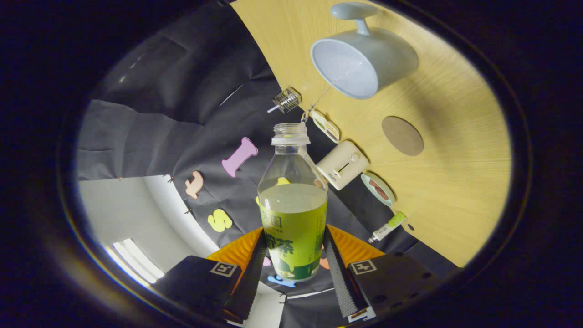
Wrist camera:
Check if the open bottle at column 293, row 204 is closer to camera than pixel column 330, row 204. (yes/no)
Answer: yes
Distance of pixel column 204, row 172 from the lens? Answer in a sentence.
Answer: I'd estimate 101.1 cm.
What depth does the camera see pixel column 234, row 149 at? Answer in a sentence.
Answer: It's roughly 95.3 cm from the lens.
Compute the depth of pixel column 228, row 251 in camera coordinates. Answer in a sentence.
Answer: The camera is 8.5 cm from pixel column 228, row 251.
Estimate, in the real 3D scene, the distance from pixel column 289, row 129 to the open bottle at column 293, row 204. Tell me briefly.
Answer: About 6.7 cm.
